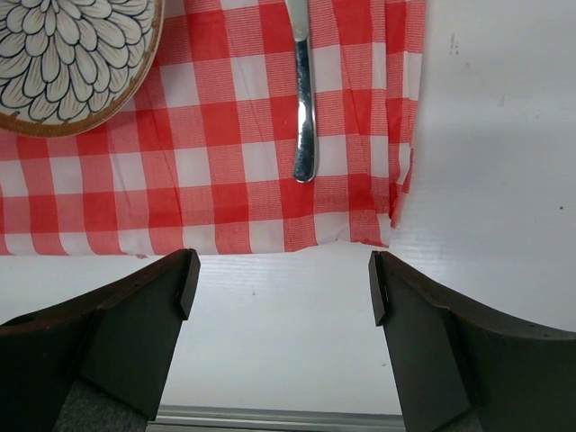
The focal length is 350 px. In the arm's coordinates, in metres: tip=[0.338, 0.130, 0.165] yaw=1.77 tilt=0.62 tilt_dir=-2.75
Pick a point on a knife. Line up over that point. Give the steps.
Knife: pixel (307, 141)
Spot straight below the gripper: (312, 192)
Error right in the image: about -0.005 m
Error up in the image: about 0.039 m
Image right, in the arm's axes = (cos(yaw), sin(yaw)) = (cos(1.77), sin(1.77)) = (-0.198, 0.980)
Image up, in the arm's axes = (-sin(yaw), cos(yaw)) = (-0.980, -0.198)
Move = error right * image right + error up * image up = -0.005 * (-0.198, 0.980) + 0.039 * (-0.980, -0.198) = (-0.037, -0.013) m
Target = tip + move = (0.338, 0.130) + (-0.037, -0.013) = (0.301, 0.117) m
Distance to move = sqrt((-0.037)^2 + (-0.013)^2) = 0.039 m
Lined up before the move (within 0.02 m)? 0.039 >= 0.02, so no
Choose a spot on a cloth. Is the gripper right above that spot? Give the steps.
Cloth: pixel (189, 168)
Spot straight below the gripper: (312, 192)
Error right in the image: about -0.102 m
Error up in the image: about 0.016 m
Image right, in the arm's axes = (cos(yaw), sin(yaw)) = (cos(1.77), sin(1.77)) = (-0.198, 0.980)
Image up, in the arm's axes = (-sin(yaw), cos(yaw)) = (-0.980, -0.198)
Move = error right * image right + error up * image up = -0.102 * (-0.198, 0.980) + 0.016 * (-0.980, -0.198) = (0.005, -0.103) m
Target = tip + move = (0.338, 0.130) + (0.005, -0.103) = (0.343, 0.027) m
Distance to move = sqrt(0.005^2 + (-0.103)^2) = 0.103 m
Lined up (within 0.02 m)? 0.103 >= 0.02, so no
